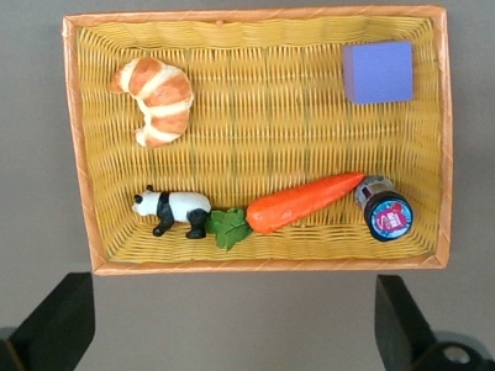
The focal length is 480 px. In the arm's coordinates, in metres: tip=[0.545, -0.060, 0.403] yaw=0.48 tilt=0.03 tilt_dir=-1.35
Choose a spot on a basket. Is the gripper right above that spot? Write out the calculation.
Basket: at (275, 126)
Going straight down, the gripper lands at: (258, 136)
Offset right in the picture ≈ 0.021 m
Offset up in the picture ≈ 0.012 m
Picture right, in the arm's axes = (cos(yaw), sin(yaw)) = (cos(0.48), sin(0.48)) = (0.887, 0.462)
Picture up, in the arm's axes = (-sin(yaw), cos(yaw)) = (-0.462, 0.887)
Move = offset right × picture right + offset up × picture up = 0.021 × (0.887, 0.462) + 0.012 × (-0.462, 0.887) = (0.013, 0.020) m
New position = tip + move = (0.545, -0.060) + (0.013, 0.020) = (0.558, -0.040) m
Distance to move = √(0.013² + 0.020²) = 0.024 m
Lined up (within 0.02 m)? 0.024 ≥ 0.02, so no
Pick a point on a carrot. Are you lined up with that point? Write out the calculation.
Carrot: at (275, 210)
Going straight down, the gripper lands at: (258, 136)
Offset right in the picture ≈ 0.018 m
Offset up in the picture ≈ -0.079 m
Picture right, in the arm's axes = (cos(yaw), sin(yaw)) = (cos(0.48), sin(0.48)) = (0.887, 0.462)
Picture up, in the arm's axes = (-sin(yaw), cos(yaw)) = (-0.462, 0.887)
Move = offset right × picture right + offset up × picture up = 0.018 × (0.887, 0.462) + (-0.079) × (-0.462, 0.887) = (0.052, -0.062) m
New position = tip + move = (0.545, -0.060) + (0.052, -0.062) = (0.597, -0.122) m
Distance to move = √(0.052² + (-0.062)²) = 0.081 m
Lined up (within 0.02 m)? 0.081 ≥ 0.02, so no
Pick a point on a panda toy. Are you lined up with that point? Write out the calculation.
Panda toy: at (177, 206)
Going straight down, the gripper lands at: (258, 136)
Offset right in the picture ≈ -0.094 m
Offset up in the picture ≈ -0.075 m
Picture right, in the arm's axes = (cos(yaw), sin(yaw)) = (cos(0.48), sin(0.48)) = (0.887, 0.462)
Picture up, in the arm's axes = (-sin(yaw), cos(yaw)) = (-0.462, 0.887)
Move = offset right × picture right + offset up × picture up = -0.094 × (0.887, 0.462) + (-0.075) × (-0.462, 0.887) = (-0.049, -0.110) m
New position = tip + move = (0.545, -0.060) + (-0.049, -0.110) = (0.496, -0.170) m
Distance to move = √((-0.049)² + (-0.110)²) = 0.120 m
Lined up (within 0.02 m)? 0.120 ≥ 0.02, so no
